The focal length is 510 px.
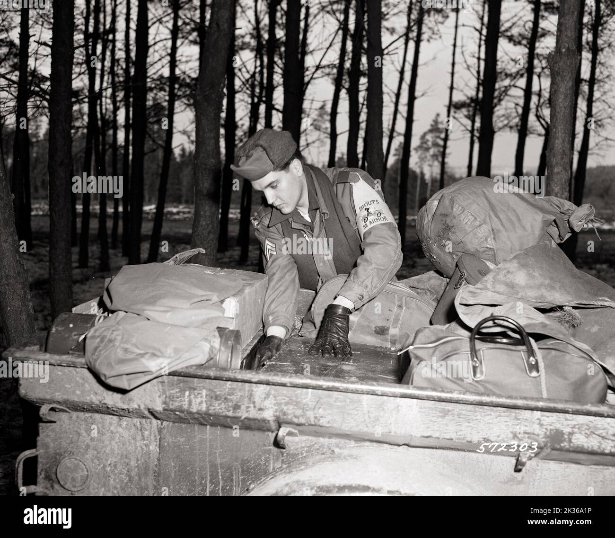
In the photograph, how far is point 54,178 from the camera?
5.98m

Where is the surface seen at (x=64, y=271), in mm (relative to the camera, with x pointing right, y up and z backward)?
(-2895, -25, -6051)

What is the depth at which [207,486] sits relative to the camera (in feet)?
6.69

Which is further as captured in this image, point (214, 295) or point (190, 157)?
point (190, 157)

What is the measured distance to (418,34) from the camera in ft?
55.2

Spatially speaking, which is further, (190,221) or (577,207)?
(190,221)

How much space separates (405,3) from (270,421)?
16.6 meters

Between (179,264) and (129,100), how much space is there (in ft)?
41.0

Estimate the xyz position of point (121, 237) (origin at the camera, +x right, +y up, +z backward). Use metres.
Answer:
(-9.18, 1.55, -25.03)

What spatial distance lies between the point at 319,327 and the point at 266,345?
0.45 metres

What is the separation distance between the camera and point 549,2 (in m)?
14.7

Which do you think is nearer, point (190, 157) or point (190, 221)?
point (190, 221)

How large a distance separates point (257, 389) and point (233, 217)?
1619 inches

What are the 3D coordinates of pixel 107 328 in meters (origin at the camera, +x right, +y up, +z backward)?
(-0.82, -0.24, -2.08)

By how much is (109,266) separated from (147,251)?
19.9ft

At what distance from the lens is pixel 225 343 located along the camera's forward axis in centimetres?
215

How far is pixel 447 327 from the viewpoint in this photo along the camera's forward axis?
2322 mm

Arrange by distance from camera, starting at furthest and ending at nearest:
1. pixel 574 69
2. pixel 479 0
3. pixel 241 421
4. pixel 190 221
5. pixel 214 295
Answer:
1. pixel 190 221
2. pixel 479 0
3. pixel 574 69
4. pixel 214 295
5. pixel 241 421

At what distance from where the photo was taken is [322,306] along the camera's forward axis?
299 centimetres

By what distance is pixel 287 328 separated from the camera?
9.36 ft

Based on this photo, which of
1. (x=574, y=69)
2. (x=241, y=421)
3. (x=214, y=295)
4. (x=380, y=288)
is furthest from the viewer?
(x=574, y=69)

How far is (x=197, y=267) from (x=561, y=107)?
137 inches

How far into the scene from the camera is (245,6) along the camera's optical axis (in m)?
15.4
